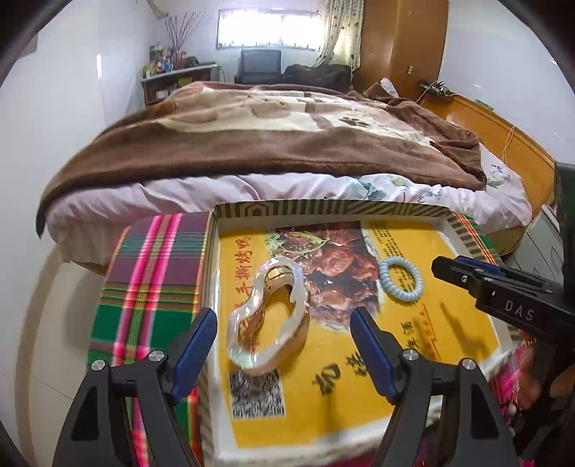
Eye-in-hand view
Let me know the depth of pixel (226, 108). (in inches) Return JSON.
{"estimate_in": 23.9}
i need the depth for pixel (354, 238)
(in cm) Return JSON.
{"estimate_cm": 24.5}
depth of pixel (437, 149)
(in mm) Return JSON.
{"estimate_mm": 782}
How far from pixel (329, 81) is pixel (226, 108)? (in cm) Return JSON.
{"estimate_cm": 167.5}
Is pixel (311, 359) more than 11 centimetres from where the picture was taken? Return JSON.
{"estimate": true}
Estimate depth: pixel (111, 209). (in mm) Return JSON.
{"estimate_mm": 321}
